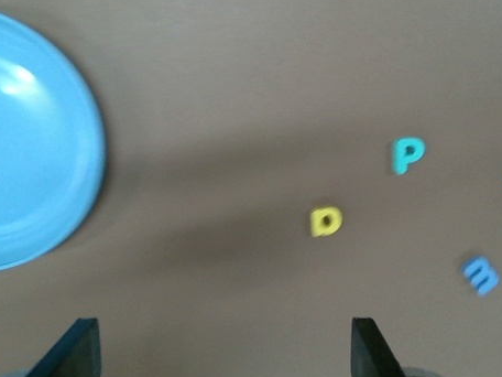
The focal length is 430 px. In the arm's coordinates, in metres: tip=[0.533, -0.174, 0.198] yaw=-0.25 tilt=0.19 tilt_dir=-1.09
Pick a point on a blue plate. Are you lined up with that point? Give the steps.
Blue plate: at (1, 144)
Spot straight below the gripper: (210, 186)
Gap right in the picture ≈ -0.161 m
Gap up in the picture ≈ 0.044 m
Picture right, in the arm's axes = (cos(yaw), sin(yaw)) = (cos(-0.25), sin(-0.25)) = (0.969, -0.247)
Picture up, in the arm's axes = (-sin(yaw), cos(yaw)) = (0.247, 0.969)
Move = gap right × picture right + gap up × picture up = -0.161 × (0.969, -0.247) + 0.044 × (0.247, 0.969) = (-0.145, 0.082) m
New position = tip + move = (0.533, -0.174) + (-0.145, 0.082) = (0.388, -0.092) m
Length of the move = √((-0.145)² + 0.082²) = 0.167 m
Lined up (within 0.02 m)? 0.167 ≥ 0.02, so no
